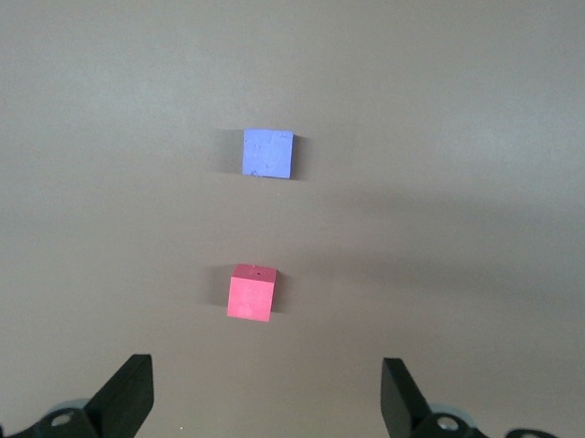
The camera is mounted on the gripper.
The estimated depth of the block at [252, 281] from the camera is 537 mm.
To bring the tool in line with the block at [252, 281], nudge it left.
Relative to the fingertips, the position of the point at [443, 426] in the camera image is lower.
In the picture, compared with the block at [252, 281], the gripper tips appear lower.
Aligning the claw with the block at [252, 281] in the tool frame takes 45 mm to the left and 37 mm down.
